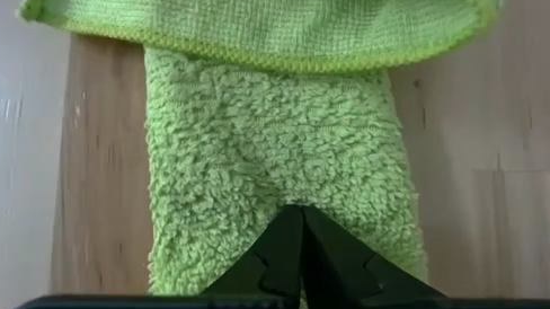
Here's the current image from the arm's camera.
measured distance the surface at (121,35) to the surface at (21,157): 2.1 inches
measured distance the surface at (467,49) to the surface at (515,245): 2.5 inches
measured distance the surface at (542,258) to the surface at (0,96): 7.3 inches
the surface at (515,245) camera distance: 4.4 inches
the surface at (121,35) z distance from camera: 4.6 inches
the surface at (0,96) distance from viewpoint: 5.0 inches
the surface at (21,157) camera distance: 4.8 inches
